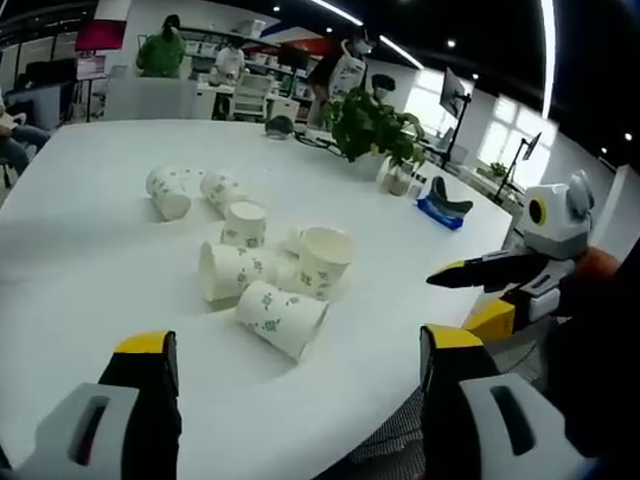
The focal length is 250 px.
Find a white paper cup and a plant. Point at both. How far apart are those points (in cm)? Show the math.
White paper cup: at (326, 257), depth ≈ 29.2 cm
Plant: at (365, 126), depth ≈ 73.4 cm
Difference in the image plane ≈ 37.8 cm
Depth difference = 73.4 - 29.2 = 44.2 cm
Straight-line distance = √(difference in the image plane² + depth difference²) = √(37.8² + 44.2²) = 58.2 cm
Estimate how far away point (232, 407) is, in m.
0.185
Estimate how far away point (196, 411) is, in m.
0.168
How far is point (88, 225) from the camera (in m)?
0.315
